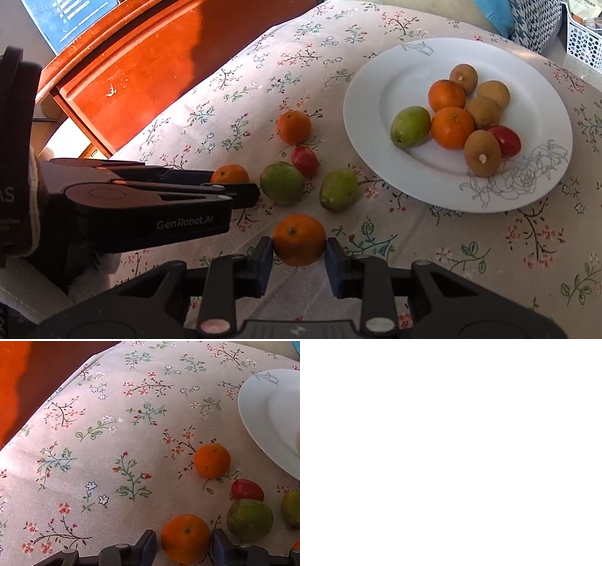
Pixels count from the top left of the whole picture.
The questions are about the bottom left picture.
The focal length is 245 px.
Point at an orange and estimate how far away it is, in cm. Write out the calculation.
Pixel: (186, 539)
Edge pixels: (174, 517), (199, 562)
Size in the image = √((199 − 174)² + (562 − 517)²) = 51 px
Physical size ≈ 3.3 cm
Distance from the camera = focal length × physical size ÷ size in the image = 245 × 3.3 ÷ 51 = 15.9 cm
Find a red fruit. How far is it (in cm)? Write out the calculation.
Pixel: (247, 489)
Edge pixels: (230, 488), (263, 490)
Size in the image = √((263 − 230)² + (490 − 488)²) = 33 px
Physical size ≈ 2.6 cm
Distance from the camera = focal length × physical size ÷ size in the image = 245 × 2.6 ÷ 33 = 19.3 cm
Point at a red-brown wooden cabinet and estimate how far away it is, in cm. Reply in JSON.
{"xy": [22, 382], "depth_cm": 22.7}
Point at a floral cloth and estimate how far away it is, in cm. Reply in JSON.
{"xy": [107, 447], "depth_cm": 22.6}
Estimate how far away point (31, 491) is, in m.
0.190
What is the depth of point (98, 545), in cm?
16.6
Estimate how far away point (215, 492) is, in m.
0.200
